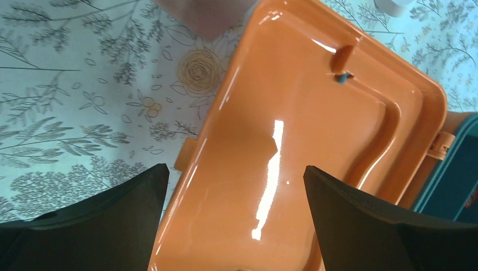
Is the fingertip distance to the lid located at (292, 119) shorter than 1 inch? Return JSON.

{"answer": false}

